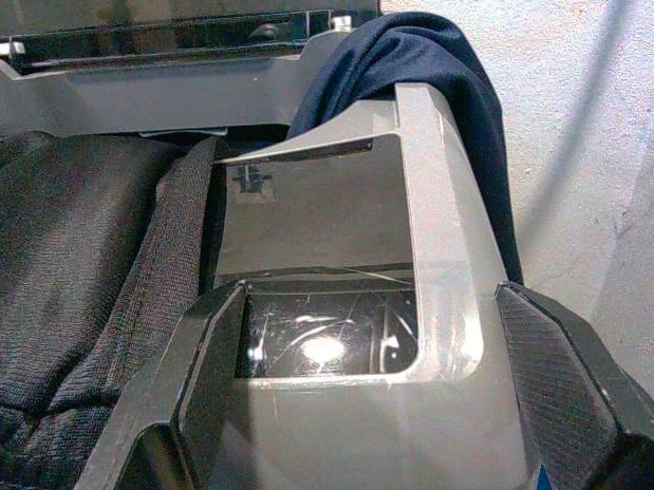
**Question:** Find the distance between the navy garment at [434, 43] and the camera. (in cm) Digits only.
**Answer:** 21.4

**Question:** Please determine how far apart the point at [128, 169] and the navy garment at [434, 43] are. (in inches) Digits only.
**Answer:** 6.3

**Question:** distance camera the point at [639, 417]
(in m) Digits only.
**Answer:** 0.065

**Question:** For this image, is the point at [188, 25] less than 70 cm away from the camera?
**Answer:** Yes

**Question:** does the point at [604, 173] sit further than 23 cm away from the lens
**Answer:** Yes

